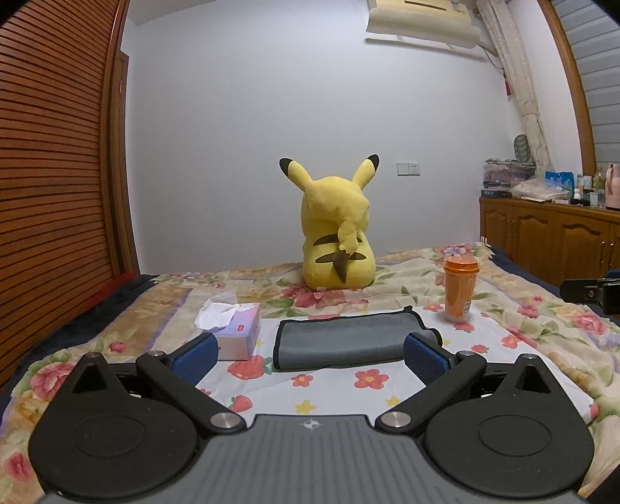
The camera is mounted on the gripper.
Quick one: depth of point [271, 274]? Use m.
1.082 m
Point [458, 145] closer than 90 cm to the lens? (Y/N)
N
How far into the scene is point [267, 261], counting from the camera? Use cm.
189.2 cm
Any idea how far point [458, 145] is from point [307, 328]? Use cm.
186.9 cm
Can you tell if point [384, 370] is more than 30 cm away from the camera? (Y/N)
Y
